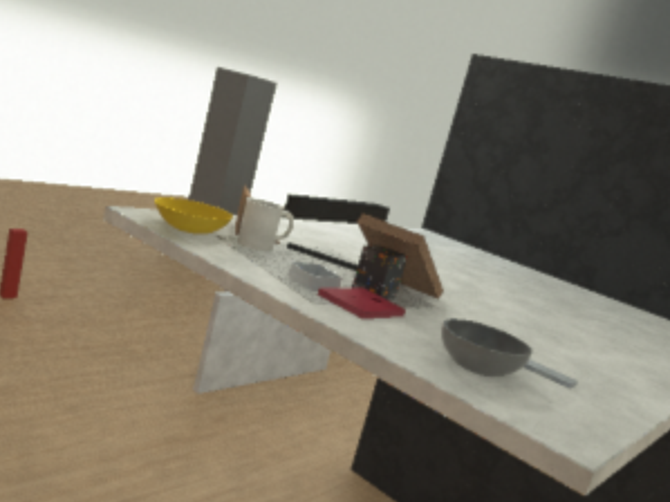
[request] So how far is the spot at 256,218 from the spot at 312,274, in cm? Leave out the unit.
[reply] 16
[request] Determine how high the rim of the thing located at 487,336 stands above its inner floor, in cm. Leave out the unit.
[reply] 4
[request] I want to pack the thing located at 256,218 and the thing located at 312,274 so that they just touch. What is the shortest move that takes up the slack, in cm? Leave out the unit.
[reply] 14
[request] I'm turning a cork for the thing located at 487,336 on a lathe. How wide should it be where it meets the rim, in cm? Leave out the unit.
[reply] 11
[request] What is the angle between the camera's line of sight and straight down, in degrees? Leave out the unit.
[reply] 79
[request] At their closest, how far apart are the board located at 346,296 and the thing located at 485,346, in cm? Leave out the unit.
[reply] 11
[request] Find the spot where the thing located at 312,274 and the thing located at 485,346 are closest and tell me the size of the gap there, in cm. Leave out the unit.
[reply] 21
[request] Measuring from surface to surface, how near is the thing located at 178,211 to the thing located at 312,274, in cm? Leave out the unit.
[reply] 18
